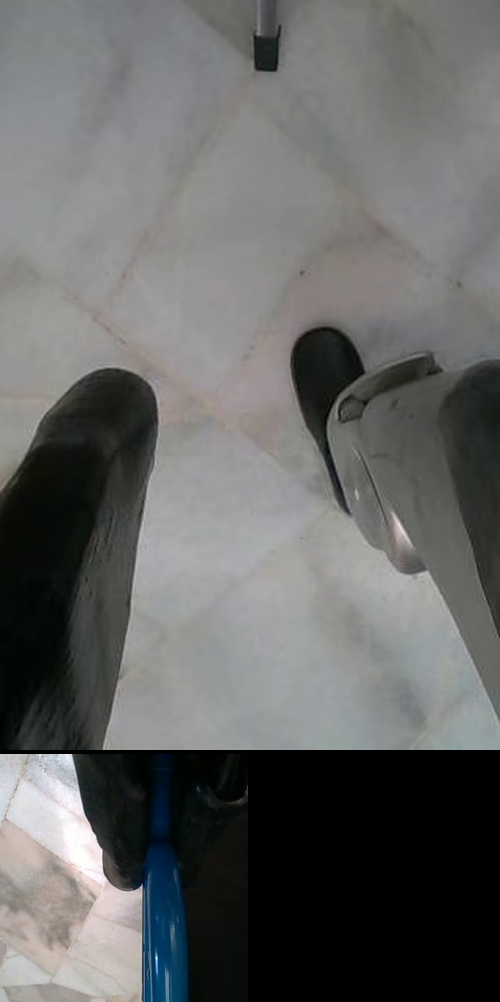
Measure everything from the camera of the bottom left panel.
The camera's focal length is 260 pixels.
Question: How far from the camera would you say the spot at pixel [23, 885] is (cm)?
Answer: 72.9

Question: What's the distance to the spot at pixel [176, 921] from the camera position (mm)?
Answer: 63

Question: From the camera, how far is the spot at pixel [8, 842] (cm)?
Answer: 68.8

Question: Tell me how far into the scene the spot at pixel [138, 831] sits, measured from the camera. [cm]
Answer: 6.6

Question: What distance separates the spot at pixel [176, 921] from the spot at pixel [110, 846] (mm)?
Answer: 27

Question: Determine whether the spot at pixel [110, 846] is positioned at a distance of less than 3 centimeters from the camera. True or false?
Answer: False.

